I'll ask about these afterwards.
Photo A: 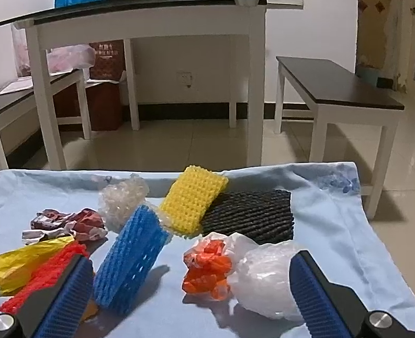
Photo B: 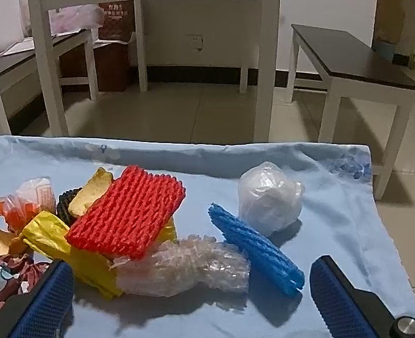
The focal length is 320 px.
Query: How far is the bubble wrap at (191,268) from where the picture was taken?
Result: 22.3 centimeters
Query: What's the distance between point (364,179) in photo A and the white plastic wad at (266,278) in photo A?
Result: 137.5 centimeters
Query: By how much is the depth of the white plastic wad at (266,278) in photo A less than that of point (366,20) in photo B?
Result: 144.6 centimeters
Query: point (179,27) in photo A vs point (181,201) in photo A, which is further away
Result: point (179,27) in photo A
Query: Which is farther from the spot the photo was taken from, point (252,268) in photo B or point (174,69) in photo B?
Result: point (174,69) in photo B
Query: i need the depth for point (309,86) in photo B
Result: 191.1 centimeters
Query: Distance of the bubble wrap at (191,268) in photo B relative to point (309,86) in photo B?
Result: 190.2 centimeters
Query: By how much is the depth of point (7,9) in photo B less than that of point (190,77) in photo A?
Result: 73.4 centimeters
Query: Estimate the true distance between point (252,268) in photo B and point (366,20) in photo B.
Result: 196.8 centimeters
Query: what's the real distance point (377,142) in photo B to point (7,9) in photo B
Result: 195.7 centimeters
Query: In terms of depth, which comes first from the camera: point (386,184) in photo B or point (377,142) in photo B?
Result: point (386,184) in photo B
